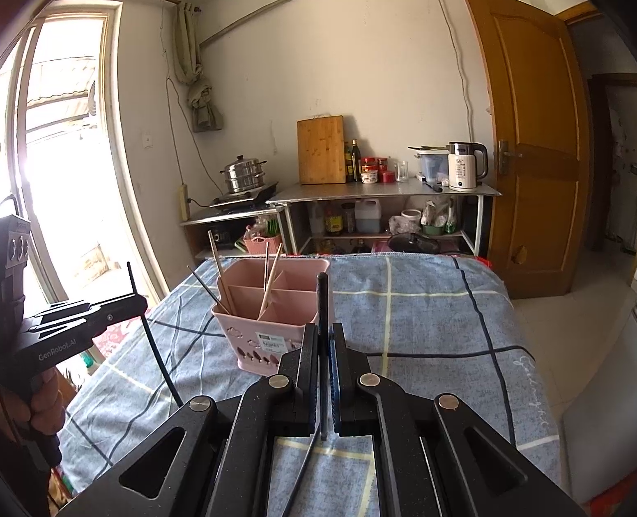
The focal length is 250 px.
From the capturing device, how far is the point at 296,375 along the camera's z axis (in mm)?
83

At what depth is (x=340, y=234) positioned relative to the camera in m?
1.62

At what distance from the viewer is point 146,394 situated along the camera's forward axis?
295 mm

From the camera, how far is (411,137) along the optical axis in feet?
4.48

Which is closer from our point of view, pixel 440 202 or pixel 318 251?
pixel 440 202

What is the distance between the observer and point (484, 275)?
1.485ft

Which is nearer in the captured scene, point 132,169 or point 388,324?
point 388,324

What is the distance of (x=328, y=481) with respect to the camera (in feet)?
0.59

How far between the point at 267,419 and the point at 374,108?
1.66 m

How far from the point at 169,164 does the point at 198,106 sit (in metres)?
0.51

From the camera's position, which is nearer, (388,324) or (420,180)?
(388,324)

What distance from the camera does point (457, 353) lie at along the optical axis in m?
0.30

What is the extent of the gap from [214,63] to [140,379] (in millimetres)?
2028

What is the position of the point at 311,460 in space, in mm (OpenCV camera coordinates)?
(-8, 215, 207)

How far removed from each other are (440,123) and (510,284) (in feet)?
3.60

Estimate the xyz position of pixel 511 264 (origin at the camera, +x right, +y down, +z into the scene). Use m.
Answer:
(1.164, 0.024, 1.198)

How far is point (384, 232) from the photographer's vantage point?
152.9 centimetres

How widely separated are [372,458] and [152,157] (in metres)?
1.66

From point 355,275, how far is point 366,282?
3.4 cm

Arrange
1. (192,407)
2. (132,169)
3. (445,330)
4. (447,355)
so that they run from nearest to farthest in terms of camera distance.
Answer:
1. (192,407)
2. (447,355)
3. (445,330)
4. (132,169)

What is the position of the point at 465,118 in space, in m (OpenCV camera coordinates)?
(0.915, -0.888, 1.205)

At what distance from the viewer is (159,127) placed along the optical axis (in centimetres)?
118.6

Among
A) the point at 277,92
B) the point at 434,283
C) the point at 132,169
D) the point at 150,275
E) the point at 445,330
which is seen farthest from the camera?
the point at 277,92
